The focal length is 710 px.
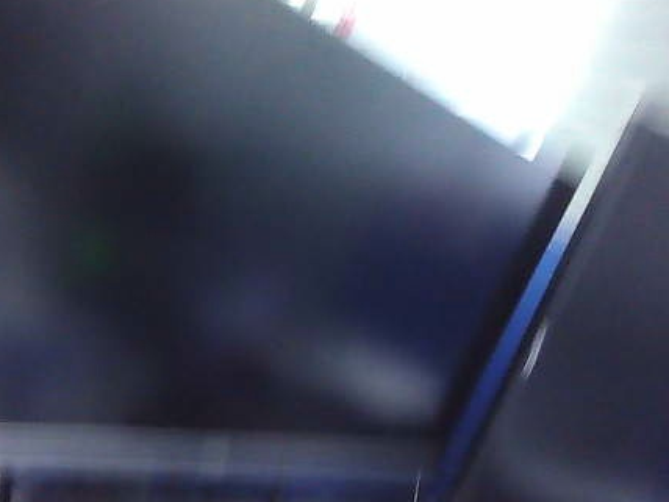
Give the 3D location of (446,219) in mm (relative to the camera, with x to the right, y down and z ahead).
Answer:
(97, -27, 633)

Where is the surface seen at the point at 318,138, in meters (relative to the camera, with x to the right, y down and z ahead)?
(-0.012, -0.080, 0.514)

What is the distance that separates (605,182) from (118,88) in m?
0.480

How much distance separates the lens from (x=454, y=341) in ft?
2.301

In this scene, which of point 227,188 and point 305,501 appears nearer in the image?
point 227,188

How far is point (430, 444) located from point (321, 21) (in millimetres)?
449

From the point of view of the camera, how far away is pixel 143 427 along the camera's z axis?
1.625 ft

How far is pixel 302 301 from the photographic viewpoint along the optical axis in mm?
556

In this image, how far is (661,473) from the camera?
2.640ft

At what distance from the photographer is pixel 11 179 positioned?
388 mm

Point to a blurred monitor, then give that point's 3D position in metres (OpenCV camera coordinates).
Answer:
[160,225], at (-0.113, -0.016, 0.455)

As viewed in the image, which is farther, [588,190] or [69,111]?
[588,190]

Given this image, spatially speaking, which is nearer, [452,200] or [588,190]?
[452,200]

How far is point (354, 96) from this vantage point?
1.716 feet

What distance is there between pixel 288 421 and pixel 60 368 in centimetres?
21.4

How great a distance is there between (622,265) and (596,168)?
99 mm

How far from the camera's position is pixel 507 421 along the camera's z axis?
0.730 m

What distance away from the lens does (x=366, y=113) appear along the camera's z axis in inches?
21.09
